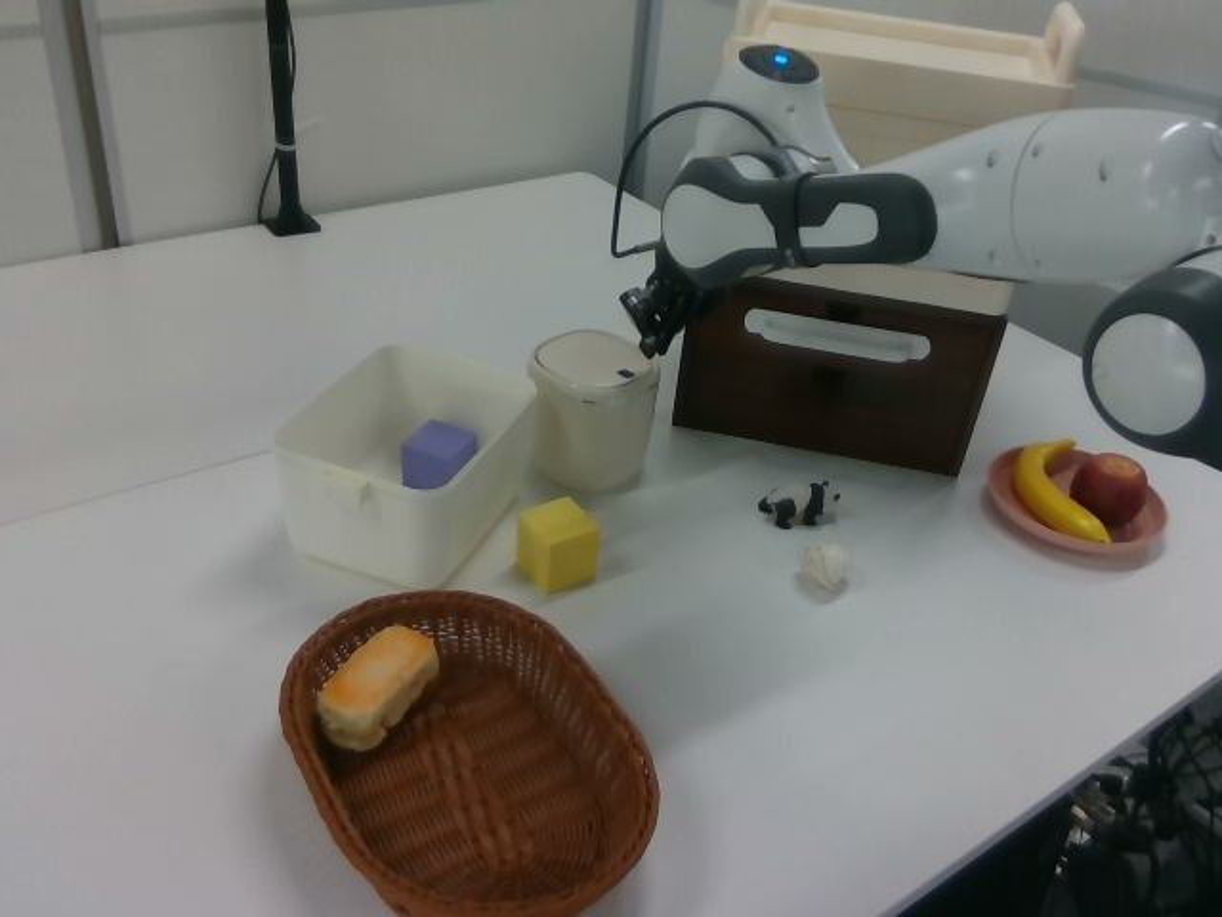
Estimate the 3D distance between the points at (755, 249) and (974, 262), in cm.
16.8
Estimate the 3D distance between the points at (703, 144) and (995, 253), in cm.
32.5
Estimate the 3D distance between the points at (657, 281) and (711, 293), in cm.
8.6
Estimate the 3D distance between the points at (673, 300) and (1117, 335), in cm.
55.9
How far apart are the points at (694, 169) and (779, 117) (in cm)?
9.6
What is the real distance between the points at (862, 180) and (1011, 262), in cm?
11.4
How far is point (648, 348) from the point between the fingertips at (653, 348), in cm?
2.1
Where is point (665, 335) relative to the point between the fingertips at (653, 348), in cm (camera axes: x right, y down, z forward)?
1.2, -1.3, -1.3
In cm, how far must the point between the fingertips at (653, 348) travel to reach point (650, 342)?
2.8
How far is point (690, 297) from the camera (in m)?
1.165
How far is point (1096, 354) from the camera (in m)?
0.654
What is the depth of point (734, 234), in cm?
88.2
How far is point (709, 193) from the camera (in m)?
0.891
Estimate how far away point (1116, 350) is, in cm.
63.8
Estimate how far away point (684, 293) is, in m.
1.140
